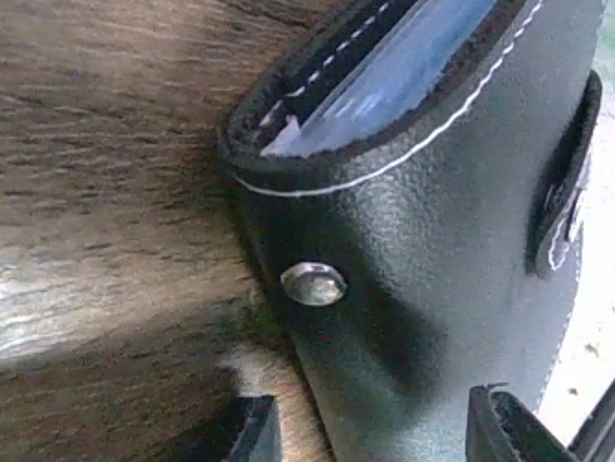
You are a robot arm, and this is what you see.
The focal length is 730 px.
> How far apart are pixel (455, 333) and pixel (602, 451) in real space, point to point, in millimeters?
459
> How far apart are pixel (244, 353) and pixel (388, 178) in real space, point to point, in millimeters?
36
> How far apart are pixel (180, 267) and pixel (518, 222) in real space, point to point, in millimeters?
50
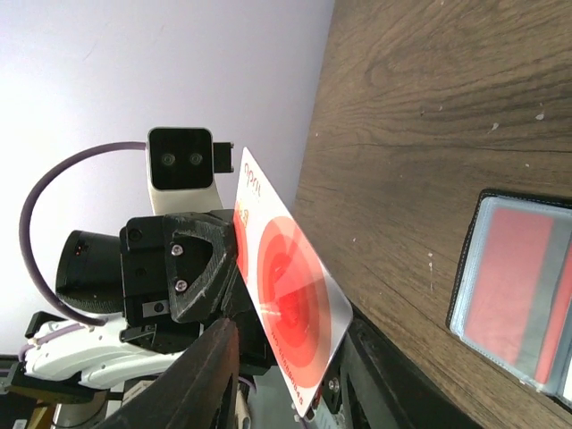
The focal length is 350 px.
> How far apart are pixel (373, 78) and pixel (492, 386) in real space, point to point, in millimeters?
359
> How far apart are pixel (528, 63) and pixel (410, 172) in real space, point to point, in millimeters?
129
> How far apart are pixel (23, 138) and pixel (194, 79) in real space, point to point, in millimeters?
319
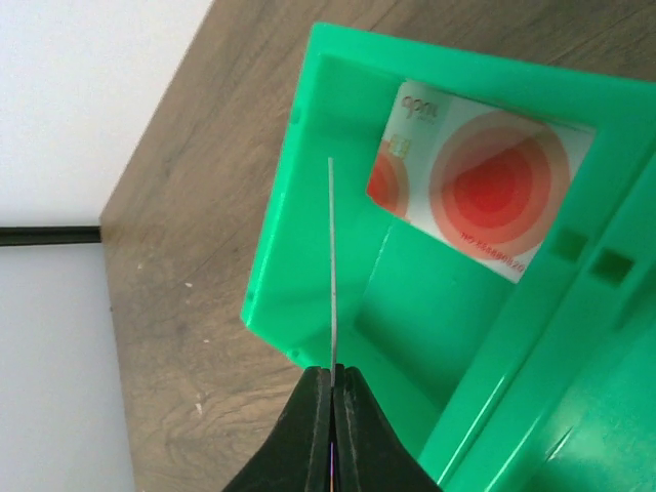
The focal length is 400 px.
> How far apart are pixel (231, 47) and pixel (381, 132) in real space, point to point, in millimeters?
244
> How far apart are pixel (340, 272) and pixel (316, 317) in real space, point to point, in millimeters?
30
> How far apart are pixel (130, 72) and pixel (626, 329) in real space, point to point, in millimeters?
502
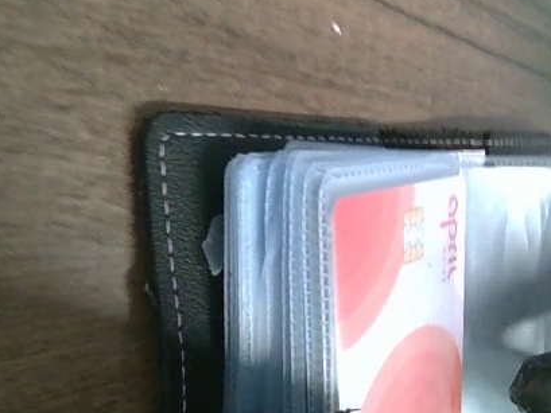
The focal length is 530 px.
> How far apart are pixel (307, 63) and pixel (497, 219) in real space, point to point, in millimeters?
77
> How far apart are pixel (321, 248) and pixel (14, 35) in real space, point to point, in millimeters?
53
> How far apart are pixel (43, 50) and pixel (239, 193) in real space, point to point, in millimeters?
34
